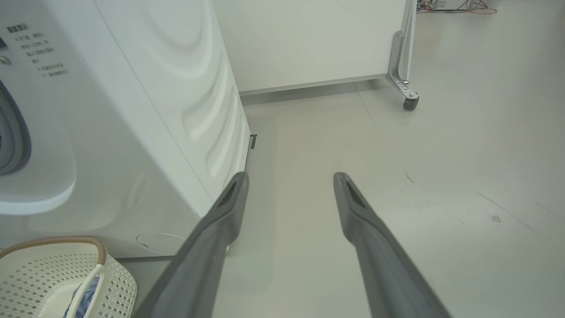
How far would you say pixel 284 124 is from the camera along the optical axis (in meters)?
0.90

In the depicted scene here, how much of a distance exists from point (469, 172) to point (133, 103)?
761 mm

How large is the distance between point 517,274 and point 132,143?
2.244 feet

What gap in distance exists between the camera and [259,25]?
0.78m

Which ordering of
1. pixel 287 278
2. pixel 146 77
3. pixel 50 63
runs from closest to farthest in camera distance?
1. pixel 50 63
2. pixel 146 77
3. pixel 287 278

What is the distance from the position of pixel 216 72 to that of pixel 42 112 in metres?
0.36

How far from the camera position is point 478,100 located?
807mm

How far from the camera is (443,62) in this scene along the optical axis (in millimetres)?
1092

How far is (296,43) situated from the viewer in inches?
32.32

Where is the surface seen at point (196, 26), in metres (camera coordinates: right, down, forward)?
(-0.166, -0.295, 0.424)

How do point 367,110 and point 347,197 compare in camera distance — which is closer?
point 347,197

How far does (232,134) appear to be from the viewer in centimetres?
60.5

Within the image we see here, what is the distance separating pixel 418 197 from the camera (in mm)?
546

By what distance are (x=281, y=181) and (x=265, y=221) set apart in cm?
14.6

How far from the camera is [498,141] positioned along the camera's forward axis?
63.5 cm

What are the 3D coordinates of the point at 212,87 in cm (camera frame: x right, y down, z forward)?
(-15.6, -20.1, 49.5)

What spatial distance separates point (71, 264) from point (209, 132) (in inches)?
17.43

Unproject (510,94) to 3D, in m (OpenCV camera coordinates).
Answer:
(0.909, -0.321, 0.808)

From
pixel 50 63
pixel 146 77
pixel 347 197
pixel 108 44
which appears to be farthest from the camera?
pixel 146 77

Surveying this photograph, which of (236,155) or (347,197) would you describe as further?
(236,155)

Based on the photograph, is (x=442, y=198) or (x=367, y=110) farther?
(x=367, y=110)

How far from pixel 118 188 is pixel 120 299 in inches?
10.02

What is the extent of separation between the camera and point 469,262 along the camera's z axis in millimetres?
420
